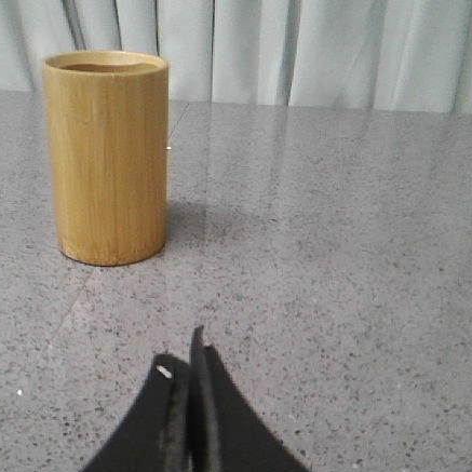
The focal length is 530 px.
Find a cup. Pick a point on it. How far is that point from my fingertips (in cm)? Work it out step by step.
Where the fingertips would meet: at (190, 392), depth ~ 11.7 cm
Cup: at (107, 96), depth ~ 31.2 cm
Ahead = object depth - fingertip depth = 31.2 - 11.7 = 19.5 cm
Right of the fingertips ~ -4.4 cm
Down from the fingertips ~ -12.0 cm
Total distance = sqrt(ahead**2 + right**2 + down**2) = sqrt(19.5**2 + (-4.4)**2 + (-12.0)**2) = 23.3 cm
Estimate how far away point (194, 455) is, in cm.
9.8
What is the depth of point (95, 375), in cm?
27.6
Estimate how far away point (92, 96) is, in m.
0.312
